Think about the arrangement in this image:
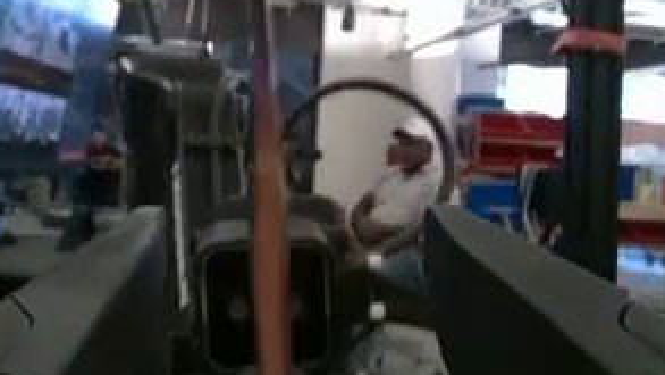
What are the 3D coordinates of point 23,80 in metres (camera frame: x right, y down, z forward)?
(-0.573, -0.196, 1.294)

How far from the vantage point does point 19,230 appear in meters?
1.312

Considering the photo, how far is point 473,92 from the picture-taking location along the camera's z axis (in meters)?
5.481

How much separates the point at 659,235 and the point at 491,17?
5.891 ft

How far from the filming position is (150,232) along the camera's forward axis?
0.091 meters

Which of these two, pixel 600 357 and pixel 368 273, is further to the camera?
pixel 368 273

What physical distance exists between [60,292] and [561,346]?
0.049 meters

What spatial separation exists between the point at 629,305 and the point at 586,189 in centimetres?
56.3

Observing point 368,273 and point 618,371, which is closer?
point 618,371

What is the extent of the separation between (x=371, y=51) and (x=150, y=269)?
17.646 ft

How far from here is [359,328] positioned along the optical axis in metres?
0.265

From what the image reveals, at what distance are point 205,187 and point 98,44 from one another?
1.322 m

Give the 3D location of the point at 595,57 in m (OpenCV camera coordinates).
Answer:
(0.207, -0.104, 0.606)

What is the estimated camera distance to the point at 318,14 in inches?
206.42

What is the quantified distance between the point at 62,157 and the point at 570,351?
159.8 cm

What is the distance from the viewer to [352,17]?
5266 millimetres

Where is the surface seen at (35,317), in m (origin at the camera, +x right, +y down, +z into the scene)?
(-0.028, 0.012, 0.067)

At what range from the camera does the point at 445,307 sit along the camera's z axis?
0.102m

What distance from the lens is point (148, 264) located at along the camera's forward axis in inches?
3.22

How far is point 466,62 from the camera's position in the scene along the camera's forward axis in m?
5.468
